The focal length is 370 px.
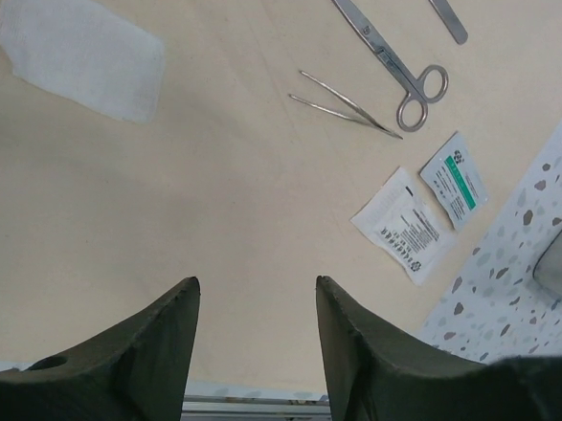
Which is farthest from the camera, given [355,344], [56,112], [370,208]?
[370,208]

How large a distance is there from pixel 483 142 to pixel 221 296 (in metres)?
0.26

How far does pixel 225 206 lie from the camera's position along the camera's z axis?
0.815 feet

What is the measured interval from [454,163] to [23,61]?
1.011 ft

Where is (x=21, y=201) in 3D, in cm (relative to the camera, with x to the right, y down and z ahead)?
(-13.9, -0.5, 19.7)

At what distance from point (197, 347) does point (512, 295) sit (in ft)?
1.32

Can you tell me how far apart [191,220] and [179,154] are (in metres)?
0.04

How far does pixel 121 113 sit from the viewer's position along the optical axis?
202mm

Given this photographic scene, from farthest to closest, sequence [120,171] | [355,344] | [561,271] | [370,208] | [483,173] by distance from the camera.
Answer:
[561,271], [483,173], [370,208], [120,171], [355,344]

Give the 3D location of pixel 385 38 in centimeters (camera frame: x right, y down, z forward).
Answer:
(7.0, -11.6, 25.3)

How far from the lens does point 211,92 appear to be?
0.22 meters

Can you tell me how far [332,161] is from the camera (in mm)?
271

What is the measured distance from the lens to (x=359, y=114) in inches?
10.50

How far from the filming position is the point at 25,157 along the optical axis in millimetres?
190

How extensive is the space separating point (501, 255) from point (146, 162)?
0.40 m

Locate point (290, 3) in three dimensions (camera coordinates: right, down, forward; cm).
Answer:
(0.5, -12.0, 21.8)

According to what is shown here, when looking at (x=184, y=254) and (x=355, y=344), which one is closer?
(x=355, y=344)

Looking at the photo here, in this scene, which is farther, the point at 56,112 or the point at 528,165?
the point at 528,165

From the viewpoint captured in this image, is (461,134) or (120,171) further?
(461,134)

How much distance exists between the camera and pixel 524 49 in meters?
0.31

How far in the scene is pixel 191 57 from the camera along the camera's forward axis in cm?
20.7

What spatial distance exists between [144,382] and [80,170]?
158mm

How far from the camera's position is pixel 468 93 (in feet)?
0.99
